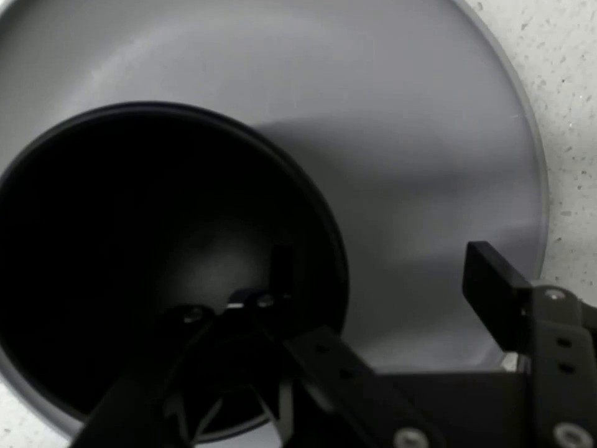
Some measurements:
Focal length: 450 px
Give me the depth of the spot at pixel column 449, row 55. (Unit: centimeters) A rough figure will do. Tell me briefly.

19 cm, roughly.

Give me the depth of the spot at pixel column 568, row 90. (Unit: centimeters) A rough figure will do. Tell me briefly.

20 cm, roughly.

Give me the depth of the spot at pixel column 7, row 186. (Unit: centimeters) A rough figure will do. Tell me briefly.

15 cm, roughly.

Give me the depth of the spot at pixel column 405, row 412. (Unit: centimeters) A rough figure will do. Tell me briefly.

8 cm, roughly.

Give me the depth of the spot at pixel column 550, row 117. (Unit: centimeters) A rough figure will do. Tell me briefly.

21 cm, roughly.

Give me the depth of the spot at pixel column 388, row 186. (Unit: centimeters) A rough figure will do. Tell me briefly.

21 cm, roughly.

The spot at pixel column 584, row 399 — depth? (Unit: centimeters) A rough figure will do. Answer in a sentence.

The depth is 8 cm.

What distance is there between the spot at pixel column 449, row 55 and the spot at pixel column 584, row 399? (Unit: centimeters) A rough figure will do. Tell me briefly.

Straight line: 15 cm.

